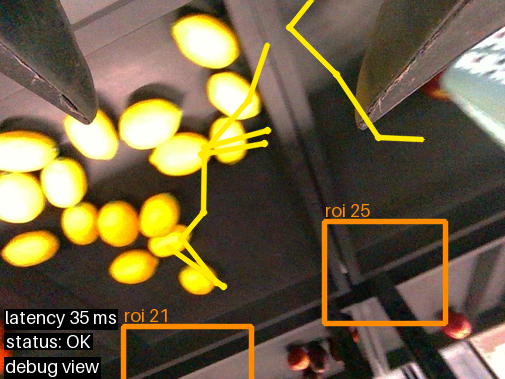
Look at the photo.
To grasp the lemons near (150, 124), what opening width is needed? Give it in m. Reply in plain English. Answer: The true width of the lemons near (150, 124) is 0.063 m.
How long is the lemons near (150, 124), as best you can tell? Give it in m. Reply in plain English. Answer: In the real world, the longest dimension of the lemons near (150, 124) is about 0.090 m.
